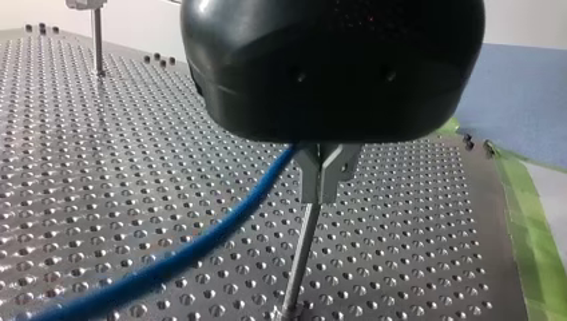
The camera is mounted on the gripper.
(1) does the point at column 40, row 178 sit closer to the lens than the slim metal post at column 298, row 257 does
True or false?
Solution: false
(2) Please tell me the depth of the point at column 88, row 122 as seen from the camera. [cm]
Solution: 44.2
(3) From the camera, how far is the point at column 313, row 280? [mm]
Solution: 284
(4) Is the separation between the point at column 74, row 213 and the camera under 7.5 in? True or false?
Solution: false
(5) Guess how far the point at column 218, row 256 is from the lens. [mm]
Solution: 289
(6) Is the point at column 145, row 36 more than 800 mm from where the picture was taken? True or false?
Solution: true
